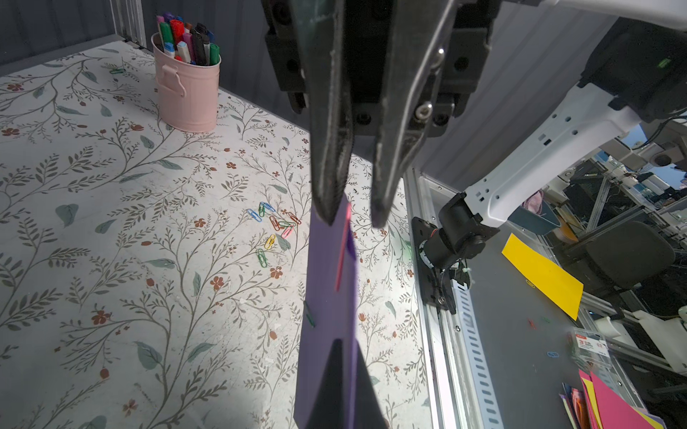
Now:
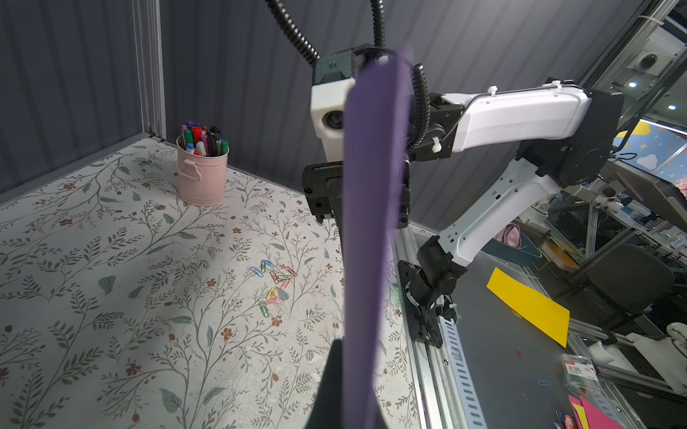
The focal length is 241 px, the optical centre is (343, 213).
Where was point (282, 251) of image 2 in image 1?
[284, 194]
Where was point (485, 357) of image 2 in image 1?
[496, 325]
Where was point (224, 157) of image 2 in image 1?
[215, 69]
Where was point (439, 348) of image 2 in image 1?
[452, 313]
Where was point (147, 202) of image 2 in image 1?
[120, 120]
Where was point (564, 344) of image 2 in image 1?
[574, 317]
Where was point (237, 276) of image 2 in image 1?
[230, 218]
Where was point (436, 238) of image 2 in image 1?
[462, 196]
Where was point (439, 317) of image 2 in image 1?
[452, 281]
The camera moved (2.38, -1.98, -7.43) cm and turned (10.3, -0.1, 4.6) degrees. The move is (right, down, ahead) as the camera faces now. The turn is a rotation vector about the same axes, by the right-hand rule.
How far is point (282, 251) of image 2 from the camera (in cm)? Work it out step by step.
Match in image 1: (284, 194)
Lens distortion: small
Without the rotation = (284, 194) rotated by (-10.3, 0.1, -4.6) degrees = (285, 242)
Parallax in y = 242 - 251 = -9 px, too small to triangulate
Estimated depth: about 51.6 cm
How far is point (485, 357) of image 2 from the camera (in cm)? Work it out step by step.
Match in image 1: (496, 325)
Lens distortion: small, but non-square pixels can throw off triangulation
Estimated depth: about 50.5 cm
